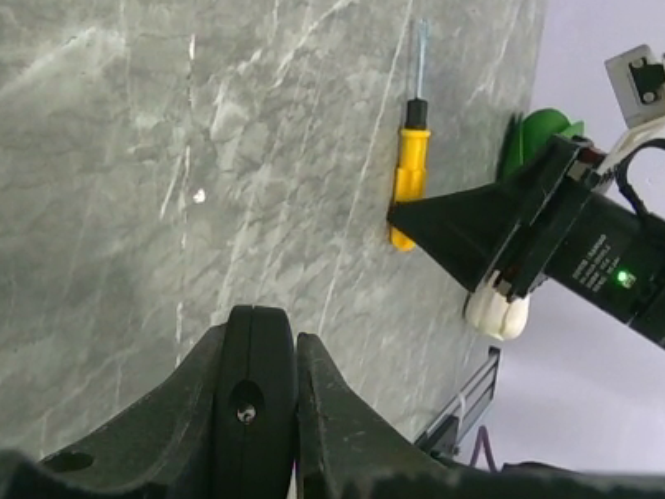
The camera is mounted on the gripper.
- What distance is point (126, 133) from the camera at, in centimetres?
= 21.4
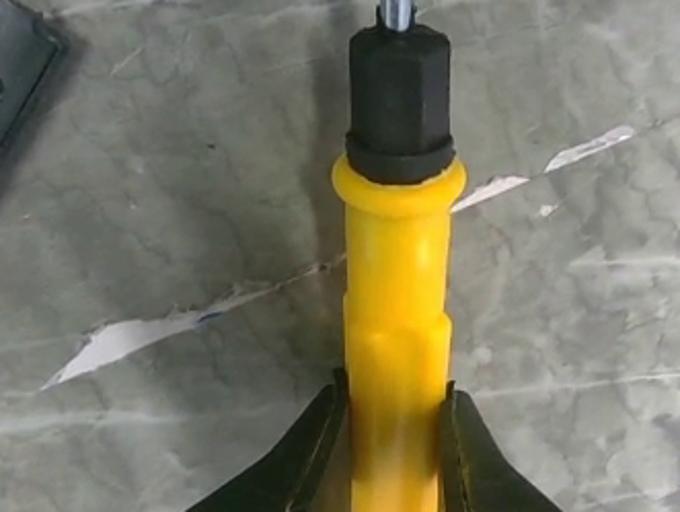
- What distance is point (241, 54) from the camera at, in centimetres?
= 12.3
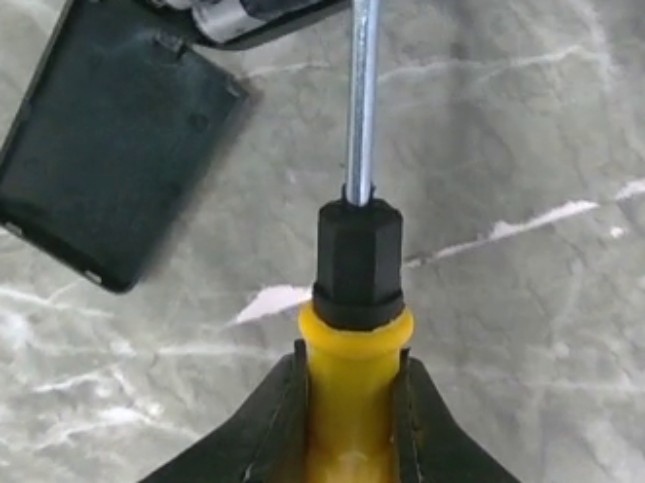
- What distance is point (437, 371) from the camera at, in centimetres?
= 18.3
